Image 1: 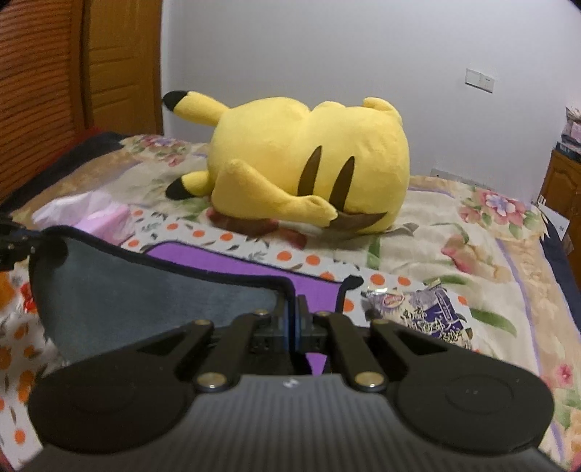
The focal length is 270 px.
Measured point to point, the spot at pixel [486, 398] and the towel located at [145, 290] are 192 mm apart.
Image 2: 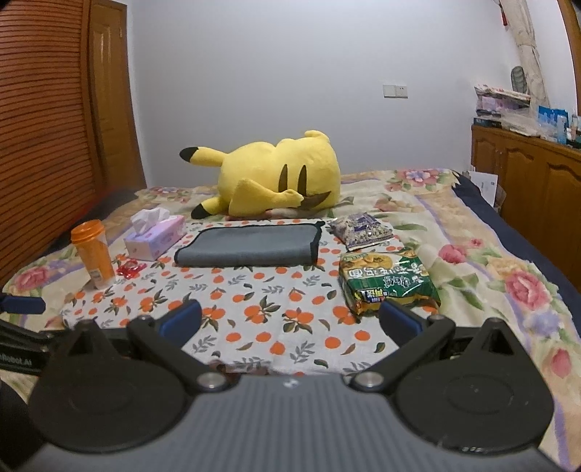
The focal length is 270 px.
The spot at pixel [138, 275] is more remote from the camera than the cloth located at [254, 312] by 117 mm.
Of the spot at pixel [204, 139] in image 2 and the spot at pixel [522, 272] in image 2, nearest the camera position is the spot at pixel [522, 272] in image 2.
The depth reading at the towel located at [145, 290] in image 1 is 166 mm.
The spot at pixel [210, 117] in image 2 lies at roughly 1737 mm from the camera.
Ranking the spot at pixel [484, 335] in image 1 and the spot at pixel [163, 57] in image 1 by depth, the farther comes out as the spot at pixel [163, 57] in image 1.
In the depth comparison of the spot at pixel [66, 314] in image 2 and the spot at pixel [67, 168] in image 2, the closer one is the spot at pixel [66, 314] in image 2.
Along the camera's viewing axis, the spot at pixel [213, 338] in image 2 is 345 mm out.
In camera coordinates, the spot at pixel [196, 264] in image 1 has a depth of 355 mm.
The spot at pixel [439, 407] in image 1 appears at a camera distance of 41 mm.
